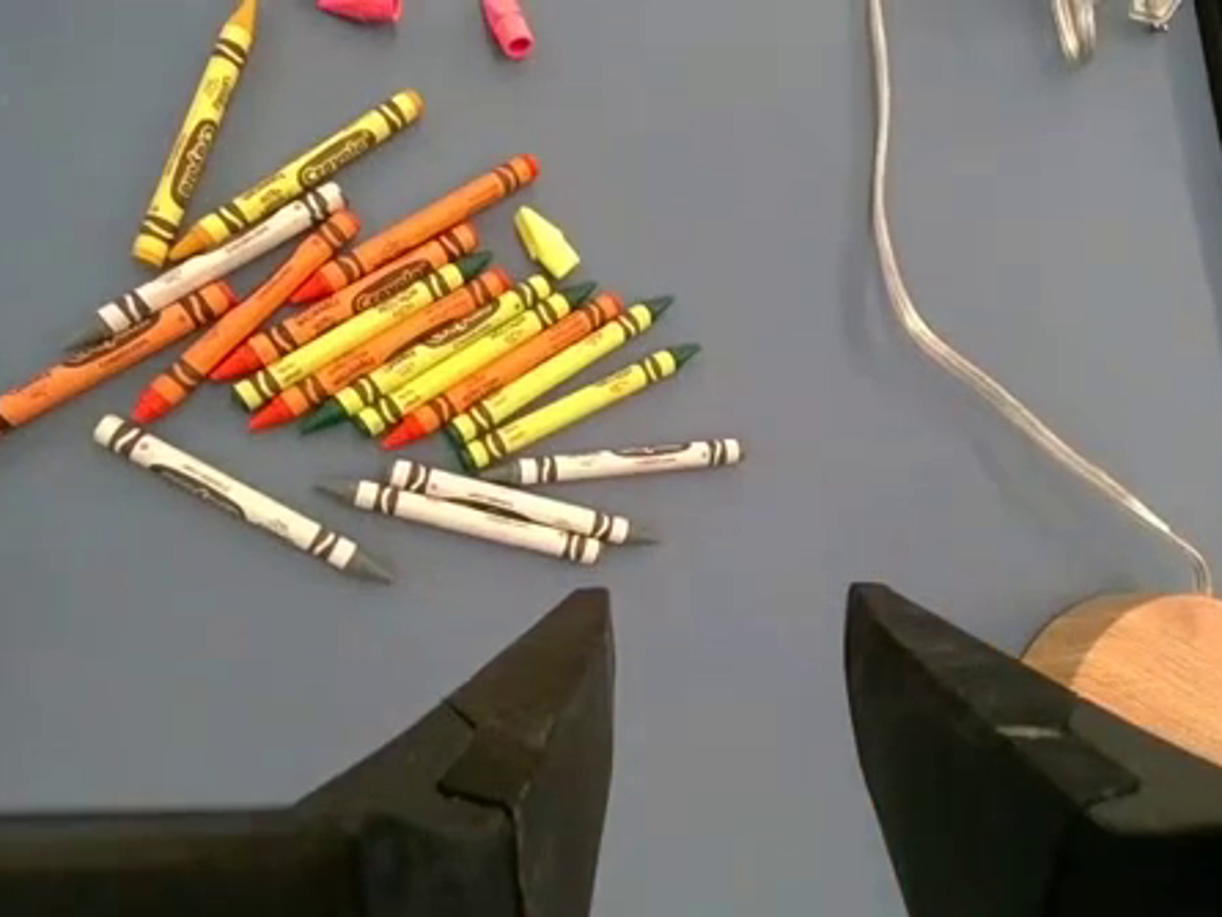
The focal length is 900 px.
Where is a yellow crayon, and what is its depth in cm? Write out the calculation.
Pixel: (391, 113)
Edge pixels: (170, 257), (421, 99)
Size in pixels = √((421 - 170)² + (257 - 99)²) = 297 px
Physical size ≈ 9.3 cm
Depth = focal length × physical size / size in pixels = 900 × 9.3 / 297 = 28.2 cm
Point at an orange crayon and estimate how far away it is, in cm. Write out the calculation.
Pixel: (166, 393)
Edge pixels: (135, 421), (352, 215)
Size in pixels = √((352 - 135)² + (421 - 215)²) = 299 px
Physical size ≈ 8.8 cm
Depth = focal length × physical size / size in pixels = 900 × 8.8 / 299 = 26.5 cm
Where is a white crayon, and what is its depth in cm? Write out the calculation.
Pixel: (124, 437)
Edge pixels: (100, 426), (387, 576)
Size in pixels = √((387 - 100)² + (576 - 426)²) = 324 px
Physical size ≈ 8.8 cm
Depth = focal length × physical size / size in pixels = 900 × 8.8 / 324 = 24.4 cm
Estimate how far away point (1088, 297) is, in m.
0.38
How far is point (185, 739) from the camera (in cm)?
25.0
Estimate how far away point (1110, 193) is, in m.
0.40
